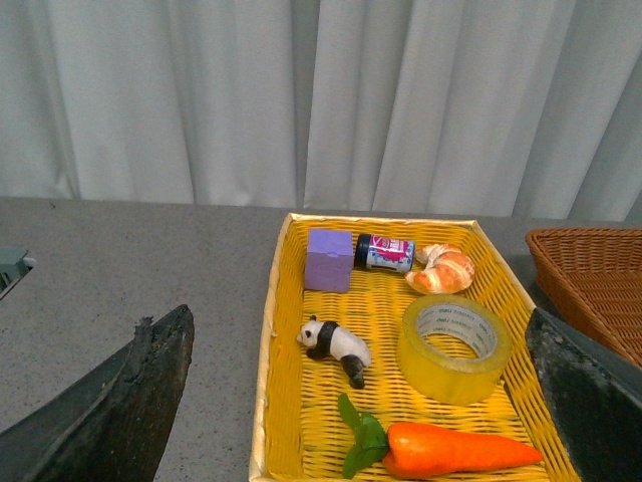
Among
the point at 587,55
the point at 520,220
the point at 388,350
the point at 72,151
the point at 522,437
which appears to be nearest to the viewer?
the point at 522,437

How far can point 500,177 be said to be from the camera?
71.0cm

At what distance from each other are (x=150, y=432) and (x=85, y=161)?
726 millimetres

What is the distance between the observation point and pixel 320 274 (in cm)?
50.5

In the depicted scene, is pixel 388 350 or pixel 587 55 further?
pixel 587 55

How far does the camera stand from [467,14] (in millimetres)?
567

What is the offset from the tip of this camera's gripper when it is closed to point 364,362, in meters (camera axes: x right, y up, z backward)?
(0.033, -0.095, -0.294)

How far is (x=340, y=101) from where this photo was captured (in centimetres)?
61.5

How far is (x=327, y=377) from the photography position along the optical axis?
41.0 cm

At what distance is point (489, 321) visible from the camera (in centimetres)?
42.5

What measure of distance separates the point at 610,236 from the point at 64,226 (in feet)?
2.751

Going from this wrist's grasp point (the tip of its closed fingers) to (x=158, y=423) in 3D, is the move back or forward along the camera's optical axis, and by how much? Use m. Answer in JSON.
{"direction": "back", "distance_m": 0.020}

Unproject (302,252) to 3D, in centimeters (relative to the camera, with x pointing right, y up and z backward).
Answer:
(-2.6, -0.7, -57.1)

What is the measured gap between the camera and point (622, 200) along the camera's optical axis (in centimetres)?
74.1

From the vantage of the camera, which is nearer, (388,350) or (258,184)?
(388,350)

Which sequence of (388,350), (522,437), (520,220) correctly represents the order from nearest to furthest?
(522,437)
(388,350)
(520,220)

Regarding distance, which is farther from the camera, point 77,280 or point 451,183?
point 451,183

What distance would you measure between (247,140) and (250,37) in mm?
153

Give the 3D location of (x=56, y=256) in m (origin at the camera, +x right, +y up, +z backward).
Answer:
(-0.379, -0.013, -0.570)

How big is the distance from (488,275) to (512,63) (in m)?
0.336

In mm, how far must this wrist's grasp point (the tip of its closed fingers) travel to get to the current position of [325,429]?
295

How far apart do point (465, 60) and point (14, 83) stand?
27.25 inches

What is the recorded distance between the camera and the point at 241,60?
1.933ft

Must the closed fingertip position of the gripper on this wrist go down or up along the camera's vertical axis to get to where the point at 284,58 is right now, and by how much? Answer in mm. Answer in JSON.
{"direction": "up", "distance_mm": 298}

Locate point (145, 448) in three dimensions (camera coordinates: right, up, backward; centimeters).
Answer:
(-3.4, -3.9, -7.8)

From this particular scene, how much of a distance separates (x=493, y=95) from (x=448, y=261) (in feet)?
0.974

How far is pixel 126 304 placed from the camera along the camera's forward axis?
1.627 ft
